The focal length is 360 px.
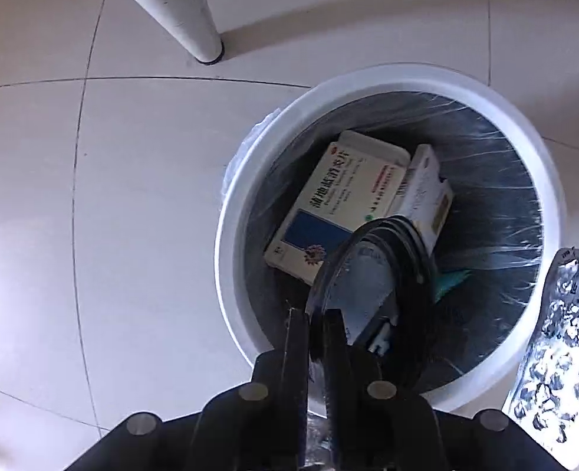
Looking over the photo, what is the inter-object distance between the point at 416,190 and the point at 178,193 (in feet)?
1.029

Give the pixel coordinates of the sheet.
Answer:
[574,344]

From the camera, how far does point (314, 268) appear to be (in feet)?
0.899

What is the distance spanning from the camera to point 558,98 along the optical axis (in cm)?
45.2

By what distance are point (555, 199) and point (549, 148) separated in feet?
1.216

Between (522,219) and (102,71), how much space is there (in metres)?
0.543

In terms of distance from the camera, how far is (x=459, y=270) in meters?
0.315

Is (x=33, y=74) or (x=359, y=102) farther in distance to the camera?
(x=33, y=74)

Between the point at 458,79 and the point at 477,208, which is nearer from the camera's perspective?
the point at 458,79

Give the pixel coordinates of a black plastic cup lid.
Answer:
(377, 285)

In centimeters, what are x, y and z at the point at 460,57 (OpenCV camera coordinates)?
(24.9, -26.1, 44.1)

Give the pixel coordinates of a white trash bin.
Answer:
(539, 155)

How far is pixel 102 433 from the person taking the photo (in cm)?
54.3

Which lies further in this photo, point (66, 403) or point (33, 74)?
point (66, 403)

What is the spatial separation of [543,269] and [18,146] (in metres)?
0.689

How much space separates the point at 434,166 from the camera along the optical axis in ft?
1.000

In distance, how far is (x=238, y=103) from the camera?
1.475 ft

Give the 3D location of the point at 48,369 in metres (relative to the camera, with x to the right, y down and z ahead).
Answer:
(-0.442, 0.245, 0.517)

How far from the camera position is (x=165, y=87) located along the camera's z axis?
442 millimetres

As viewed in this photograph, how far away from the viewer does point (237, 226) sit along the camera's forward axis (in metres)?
0.203
